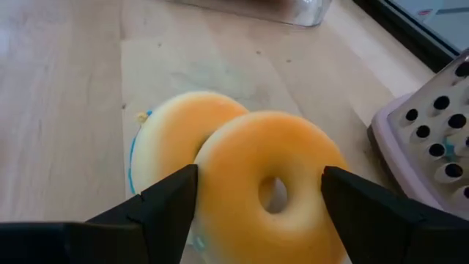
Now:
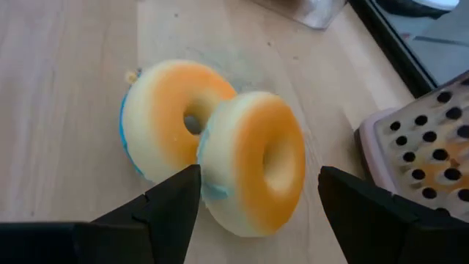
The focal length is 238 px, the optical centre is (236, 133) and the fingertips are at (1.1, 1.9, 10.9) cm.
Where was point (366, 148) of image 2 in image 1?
[382, 146]
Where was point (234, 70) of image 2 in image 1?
[224, 86]
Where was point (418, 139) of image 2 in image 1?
[442, 125]
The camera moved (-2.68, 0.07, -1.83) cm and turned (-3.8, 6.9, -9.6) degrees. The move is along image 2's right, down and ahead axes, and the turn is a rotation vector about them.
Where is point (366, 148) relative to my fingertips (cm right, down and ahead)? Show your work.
In image 1: (382, 146)
Lens distortion: small
Without the rotation = (382, 146) rotated by (3.8, -6.9, 9.6) degrees = (342, 150)
Disparity in x = 342 - 366 = -24 px
Pixels from centre = 342 - 236 = 106 px
Depth = (focal length × move right - pixels from centre × move ahead) / disparity = (238 × (-2.68) - 106 × (-1.83)) / (-24) = (-637.84 - (-193.98)) / (-24) = -443.86 / (-24) = 18.5 cm
Right of the camera = (x - centre x) × depth / focal length = (366 - 236) × 18.5 / 238 = 10.1 cm
Down from the camera = (y - centre y) × depth / focal length = (148 - 133) × 18.5 / 238 = 1.2 cm
From the fingertips = (right, down, depth) - fingertips = (10.1, 1.2, 18.5) - (1.1, 1.9, 10.9) = (9.0, -0.7, 7.6) cm
Would the fingertips close on that exact spot? no
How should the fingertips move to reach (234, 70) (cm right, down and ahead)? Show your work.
In image 1: (224, 86)
Lens distortion: small
Without the rotation = (224, 86) rotated by (3.8, -6.9, 9.6) degrees = (204, 65)
Disparity in x = 204 - 234 = -30 px
Pixels from centre = 204 - 236 = -32 px
Depth = (focal length × move right - pixels from centre × move ahead) / disparity = (238 × (-2.68) - (-32) × (-1.83)) / (-30) = (-637.84 - 58.56) / (-30) = -696.4 / (-30) = 23.2 cm
Right of the camera = (x - centre x) × depth / focal length = (234 - 236) × 23.2 / 238 = -0.2 cm
Down from the camera = (y - centre y) × depth / focal length = (70 - 133) × 23.2 / 238 = -6.1 cm
From the fingertips = (right, down, depth) - fingertips = (-0.2, -6.1, 23.2) - (1.1, 1.9, 10.9) = (-1.3, -8.0, 12.3) cm
Would the fingertips close on that exact spot? no
